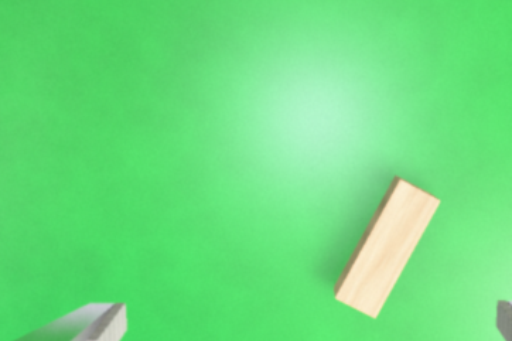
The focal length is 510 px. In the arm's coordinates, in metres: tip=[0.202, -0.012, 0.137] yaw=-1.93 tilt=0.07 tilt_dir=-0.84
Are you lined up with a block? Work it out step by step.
Block: at (385, 246)
Spot straight below the gripper: (305, 204)
Error right in the picture ≈ 0.038 m
Error up in the picture ≈ -0.018 m
Picture right, in the arm's axes = (cos(yaw), sin(yaw)) = (cos(-1.93), sin(-1.93)) = (-0.352, -0.936)
Picture up, in the arm's axes = (-sin(yaw), cos(yaw)) = (0.936, -0.352)
Move = error right × picture right + error up × picture up = 0.038 × (-0.352, -0.936) + (-0.018) × (0.936, -0.352) = (-0.030, -0.029) m
New position = tip + move = (0.202, -0.012) + (-0.030, -0.029) = (0.172, -0.041) m
Length of the move = √((-0.030)² + (-0.029)²) = 0.042 m
Lined up (within 0.02 m)? 0.042 ≥ 0.02, so no
